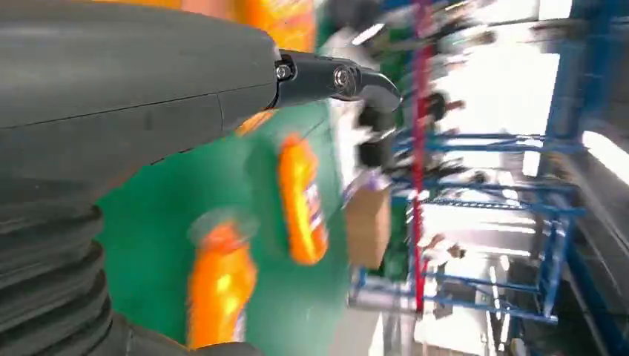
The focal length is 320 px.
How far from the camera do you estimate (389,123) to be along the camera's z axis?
1.165 metres

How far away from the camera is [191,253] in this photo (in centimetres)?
44.6
